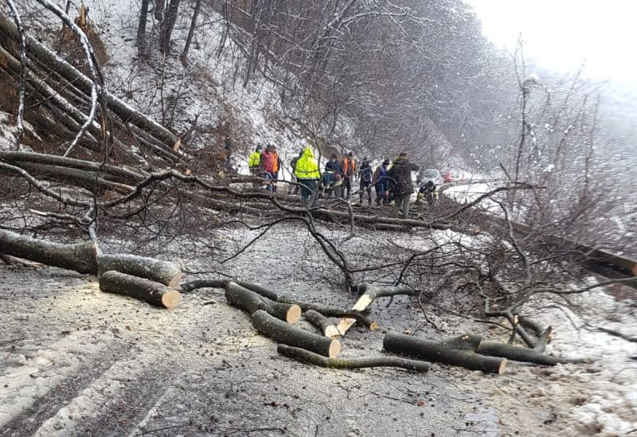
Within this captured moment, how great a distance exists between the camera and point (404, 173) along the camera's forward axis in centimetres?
1171

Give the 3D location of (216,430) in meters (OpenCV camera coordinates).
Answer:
(-0.64, 1.32, 2.95)

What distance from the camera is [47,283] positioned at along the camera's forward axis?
15.8 feet

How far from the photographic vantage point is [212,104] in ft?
62.6

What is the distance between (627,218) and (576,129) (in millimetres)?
1941

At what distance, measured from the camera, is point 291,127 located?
23.2 meters

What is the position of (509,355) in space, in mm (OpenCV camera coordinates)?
(1733, 1245, 4305)

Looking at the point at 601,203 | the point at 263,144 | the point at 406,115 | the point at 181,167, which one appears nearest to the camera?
the point at 601,203

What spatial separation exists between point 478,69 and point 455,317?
34.5 metres

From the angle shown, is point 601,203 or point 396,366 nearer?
point 396,366

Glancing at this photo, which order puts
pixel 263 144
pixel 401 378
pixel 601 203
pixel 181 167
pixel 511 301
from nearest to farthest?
1. pixel 401 378
2. pixel 511 301
3. pixel 601 203
4. pixel 181 167
5. pixel 263 144

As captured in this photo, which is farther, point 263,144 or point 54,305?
point 263,144

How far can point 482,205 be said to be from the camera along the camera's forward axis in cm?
871

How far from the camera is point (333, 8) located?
76.7 ft

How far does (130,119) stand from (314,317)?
6.13m

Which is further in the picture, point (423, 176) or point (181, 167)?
point (423, 176)

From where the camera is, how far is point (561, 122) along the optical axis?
864cm

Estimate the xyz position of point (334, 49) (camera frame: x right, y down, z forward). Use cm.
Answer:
(78, -804, 2256)

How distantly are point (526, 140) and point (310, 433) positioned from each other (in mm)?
7542

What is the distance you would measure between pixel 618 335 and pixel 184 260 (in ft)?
17.2

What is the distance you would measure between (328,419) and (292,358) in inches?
35.4

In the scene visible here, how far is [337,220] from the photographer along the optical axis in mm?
8523

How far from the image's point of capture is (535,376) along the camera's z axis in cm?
400
